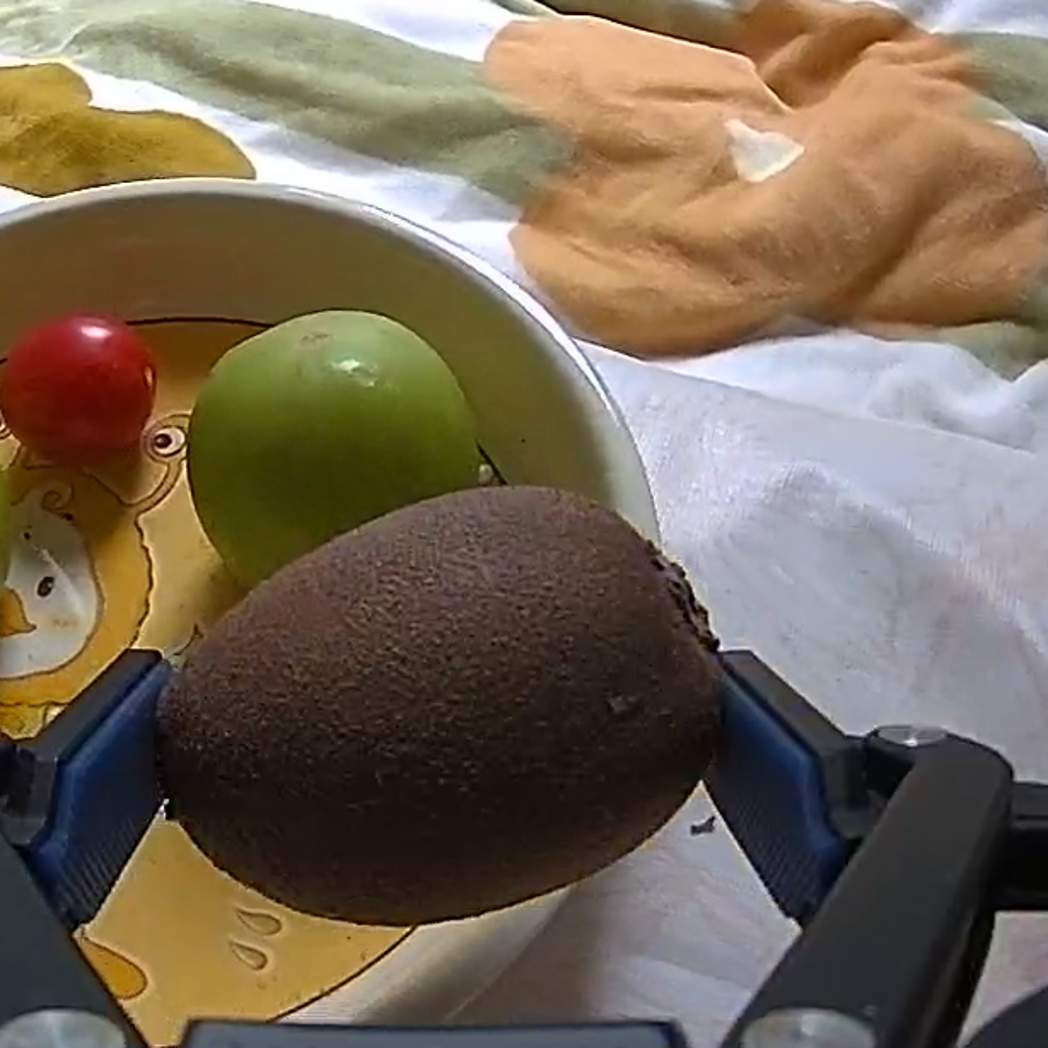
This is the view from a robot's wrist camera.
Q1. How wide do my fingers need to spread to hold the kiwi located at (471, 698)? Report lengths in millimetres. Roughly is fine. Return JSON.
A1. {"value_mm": 57}

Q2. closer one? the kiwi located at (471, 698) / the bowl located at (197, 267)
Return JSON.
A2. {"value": "kiwi"}

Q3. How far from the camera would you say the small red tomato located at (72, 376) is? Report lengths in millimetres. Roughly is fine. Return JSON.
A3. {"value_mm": 250}

